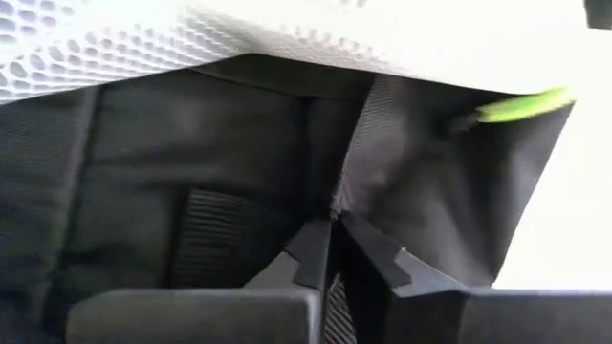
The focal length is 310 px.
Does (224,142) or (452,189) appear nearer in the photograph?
(224,142)

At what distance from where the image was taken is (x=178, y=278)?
10.3 cm

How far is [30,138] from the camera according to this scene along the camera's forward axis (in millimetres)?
93

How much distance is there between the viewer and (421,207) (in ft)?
0.456

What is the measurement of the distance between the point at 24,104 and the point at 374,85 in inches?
4.75

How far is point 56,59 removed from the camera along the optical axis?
8.9 centimetres

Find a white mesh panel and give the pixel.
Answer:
[86, 43]

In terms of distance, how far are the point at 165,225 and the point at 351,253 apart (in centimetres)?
6.3

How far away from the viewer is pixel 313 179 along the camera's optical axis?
0.404 feet

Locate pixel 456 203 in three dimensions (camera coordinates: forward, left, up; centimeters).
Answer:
(14.6, -7.1, -1.4)

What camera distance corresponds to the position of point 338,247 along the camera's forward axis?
0.096 metres

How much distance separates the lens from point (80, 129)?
0.098 m

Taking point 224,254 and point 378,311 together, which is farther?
point 224,254

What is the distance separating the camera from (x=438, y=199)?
143mm

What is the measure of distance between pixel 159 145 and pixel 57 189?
32mm

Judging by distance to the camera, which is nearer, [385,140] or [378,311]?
[378,311]

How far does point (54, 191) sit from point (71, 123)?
0.022 meters

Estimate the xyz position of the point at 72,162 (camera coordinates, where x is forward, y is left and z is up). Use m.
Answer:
(0.096, 0.074, 0.003)
